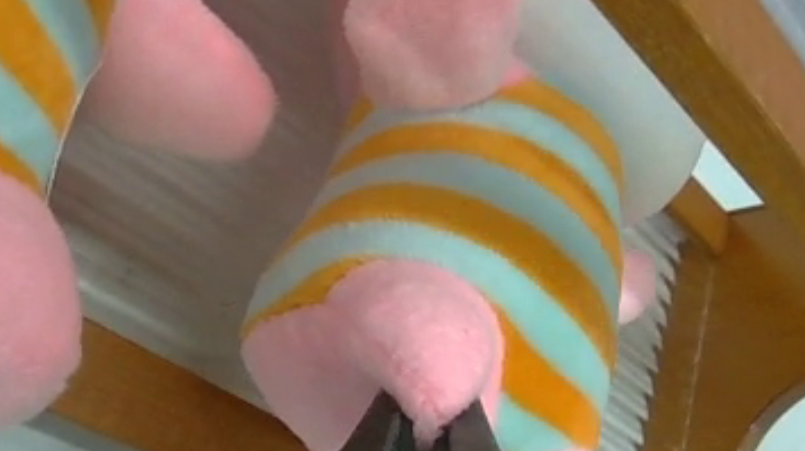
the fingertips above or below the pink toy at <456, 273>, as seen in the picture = Below
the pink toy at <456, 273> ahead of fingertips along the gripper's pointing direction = 1.6 centimetres
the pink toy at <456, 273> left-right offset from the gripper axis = Right: 0.3 centimetres
